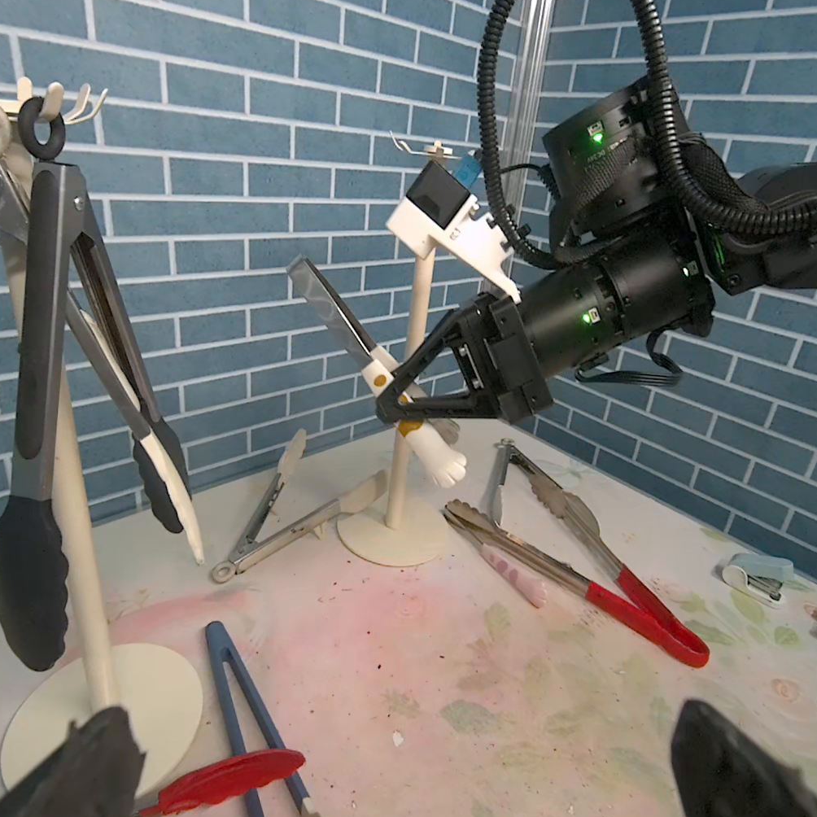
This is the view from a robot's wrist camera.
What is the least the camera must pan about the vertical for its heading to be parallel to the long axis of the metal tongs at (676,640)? approx. 54°
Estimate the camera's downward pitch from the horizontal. approx. 26°
